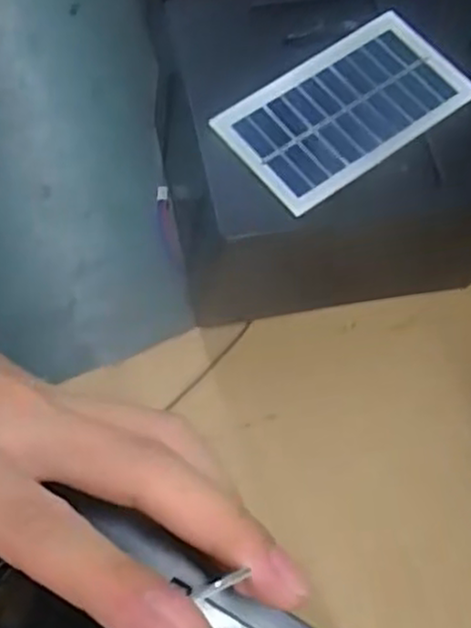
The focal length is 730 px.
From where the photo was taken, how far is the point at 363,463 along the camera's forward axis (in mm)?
319

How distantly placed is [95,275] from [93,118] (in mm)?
85

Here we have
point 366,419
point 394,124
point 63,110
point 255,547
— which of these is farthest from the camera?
point 63,110

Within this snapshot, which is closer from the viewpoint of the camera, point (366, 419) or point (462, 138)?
point (462, 138)

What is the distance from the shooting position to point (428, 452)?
1.070 ft

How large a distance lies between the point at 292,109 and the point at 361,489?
0.514 feet

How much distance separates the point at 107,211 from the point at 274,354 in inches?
4.18

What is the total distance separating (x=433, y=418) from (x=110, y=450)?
0.590ft

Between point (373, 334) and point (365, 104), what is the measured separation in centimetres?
10.2

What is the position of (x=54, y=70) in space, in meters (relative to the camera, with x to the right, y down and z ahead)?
(-0.093, -0.124, 0.375)

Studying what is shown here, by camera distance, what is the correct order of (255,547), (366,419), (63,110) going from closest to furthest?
(255,547) < (366,419) < (63,110)

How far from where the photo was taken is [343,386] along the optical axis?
329 millimetres

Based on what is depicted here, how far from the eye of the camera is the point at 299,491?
0.31 m

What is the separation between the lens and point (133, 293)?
335 millimetres

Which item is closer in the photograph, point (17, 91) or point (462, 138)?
point (462, 138)

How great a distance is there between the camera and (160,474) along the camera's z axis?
193mm

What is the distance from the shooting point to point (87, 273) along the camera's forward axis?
337 millimetres

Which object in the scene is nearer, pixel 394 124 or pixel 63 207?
pixel 394 124

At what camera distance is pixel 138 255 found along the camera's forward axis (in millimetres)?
343

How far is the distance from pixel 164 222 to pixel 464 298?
0.463ft

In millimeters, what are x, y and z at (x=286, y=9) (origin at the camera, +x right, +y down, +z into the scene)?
(19, -122, 309)

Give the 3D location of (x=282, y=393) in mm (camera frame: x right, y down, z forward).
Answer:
(20, 35, 321)

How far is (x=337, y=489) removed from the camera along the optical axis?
31.3 cm
